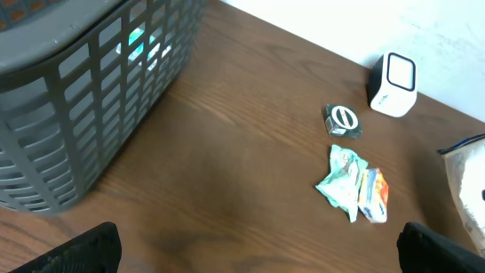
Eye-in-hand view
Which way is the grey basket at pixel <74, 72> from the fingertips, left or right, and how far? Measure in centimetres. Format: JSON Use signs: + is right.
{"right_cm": -11.4}
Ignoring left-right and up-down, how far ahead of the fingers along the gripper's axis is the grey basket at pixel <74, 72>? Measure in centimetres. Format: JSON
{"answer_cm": 10.7}
